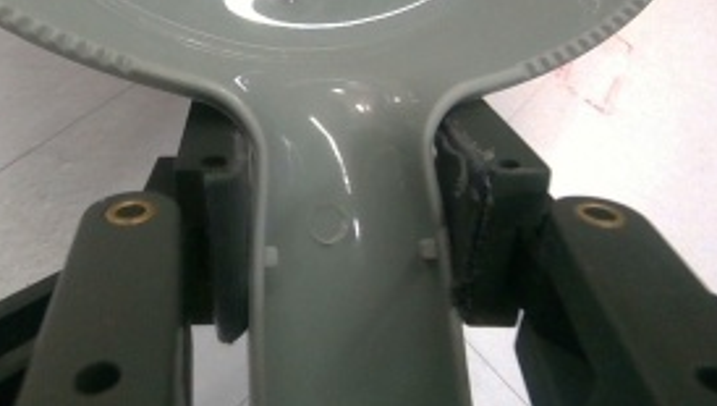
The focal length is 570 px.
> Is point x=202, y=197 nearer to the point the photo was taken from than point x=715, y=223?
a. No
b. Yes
b.
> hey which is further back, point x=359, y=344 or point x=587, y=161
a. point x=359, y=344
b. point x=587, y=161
b.
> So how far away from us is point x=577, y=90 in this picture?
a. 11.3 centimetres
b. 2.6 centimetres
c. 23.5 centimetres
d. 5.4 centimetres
c.
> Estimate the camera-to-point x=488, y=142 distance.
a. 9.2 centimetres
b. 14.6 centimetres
a.
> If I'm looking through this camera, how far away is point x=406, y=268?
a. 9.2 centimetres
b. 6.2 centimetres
a.
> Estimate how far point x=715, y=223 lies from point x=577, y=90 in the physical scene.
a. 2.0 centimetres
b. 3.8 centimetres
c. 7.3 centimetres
c.
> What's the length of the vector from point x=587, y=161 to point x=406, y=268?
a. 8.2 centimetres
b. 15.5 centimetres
b.
